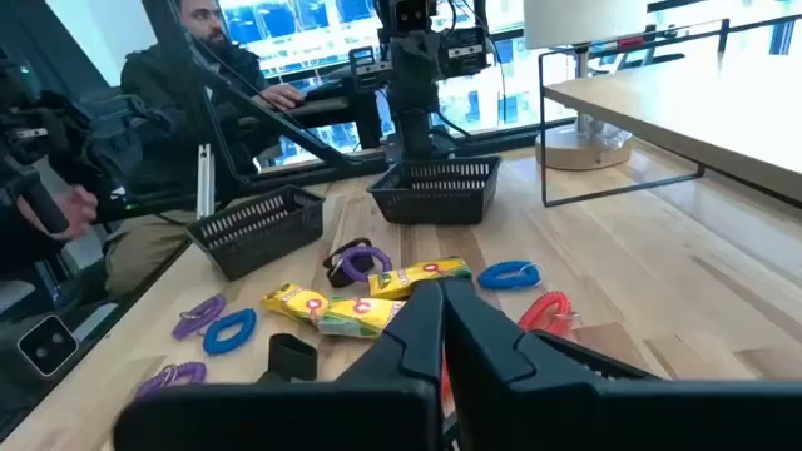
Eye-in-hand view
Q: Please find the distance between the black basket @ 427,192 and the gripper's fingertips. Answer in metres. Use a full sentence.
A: The distance from the fingertips to the black basket @ 427,192 is 0.38 m.
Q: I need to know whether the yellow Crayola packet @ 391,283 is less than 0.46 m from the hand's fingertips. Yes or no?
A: Yes.
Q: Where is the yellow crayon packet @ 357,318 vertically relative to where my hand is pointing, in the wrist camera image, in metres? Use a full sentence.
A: The up/down move of the end effector in its own frame that lines it up with the yellow crayon packet @ 357,318 is 0.13 m down.
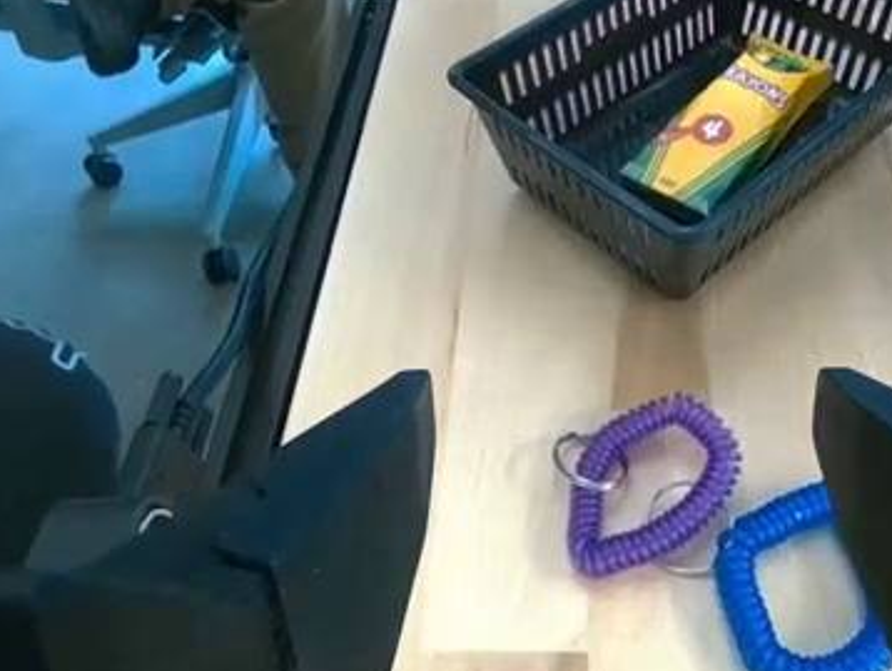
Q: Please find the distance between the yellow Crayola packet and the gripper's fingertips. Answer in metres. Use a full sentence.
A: The distance from the fingertips to the yellow Crayola packet is 0.21 m.
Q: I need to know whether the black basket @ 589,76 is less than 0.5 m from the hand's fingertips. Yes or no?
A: Yes.
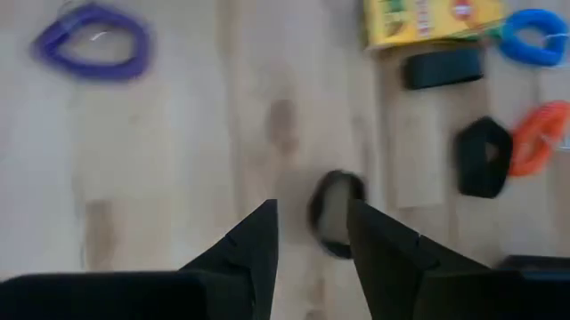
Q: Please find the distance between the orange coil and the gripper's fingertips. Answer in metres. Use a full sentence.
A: The distance from the fingertips to the orange coil is 0.19 m.
